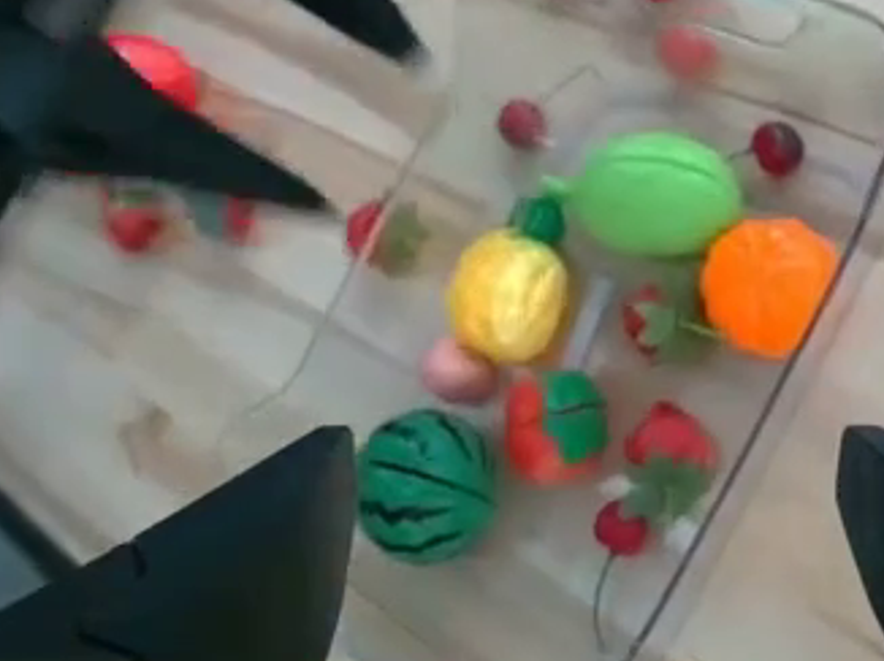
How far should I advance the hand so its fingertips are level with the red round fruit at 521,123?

31.9 centimeters.

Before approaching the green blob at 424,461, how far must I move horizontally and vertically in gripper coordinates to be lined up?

Left: 5.4 centimeters, down: 11.7 centimeters.

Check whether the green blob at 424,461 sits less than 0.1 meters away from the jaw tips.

No.

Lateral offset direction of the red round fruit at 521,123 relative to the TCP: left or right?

Left.

